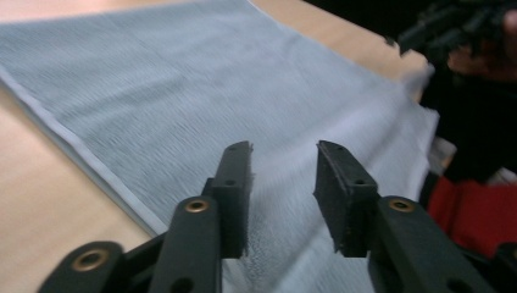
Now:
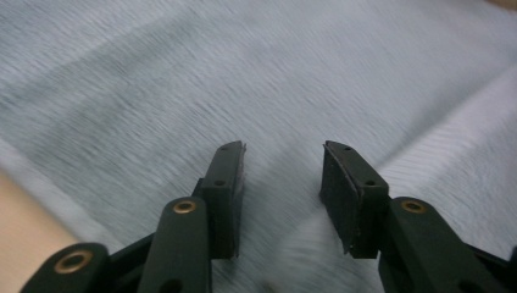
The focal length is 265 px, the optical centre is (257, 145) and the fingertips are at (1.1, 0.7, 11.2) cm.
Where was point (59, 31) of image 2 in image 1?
[103, 82]
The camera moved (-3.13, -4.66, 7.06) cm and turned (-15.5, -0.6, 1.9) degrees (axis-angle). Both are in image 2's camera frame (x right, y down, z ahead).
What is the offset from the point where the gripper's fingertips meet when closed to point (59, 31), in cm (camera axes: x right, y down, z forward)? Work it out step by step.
Match in image 1: (103, 82)
Lens distortion: small
Corrected for the turn = (103, 82) rotated by (15.5, 0.6, -1.9) degrees = (87, 6)
Disparity in x = 87 − 59 = 28 px
Pixels from centre = 87 − 257 = -170 px
Depth = (focal length × move right − pixels from centre × move ahead) / disparity = (265 × (-3.13) − (-170) × 7.06) / 28 = (-829.45 − (-1200.2)) / 28 = 370.75 / 28 = 13.2 cm
Right of the camera ≈ -10.0 cm
Down from the camera ≈ -5.8 cm
Offset = (right, down, depth) − fingertips = (-10.0, -5.8, 13.2) − (1.1, 0.7, 11.2) = (-11.1, -6.5, 2.0) cm
Would the fingertips close on that exact spot? no
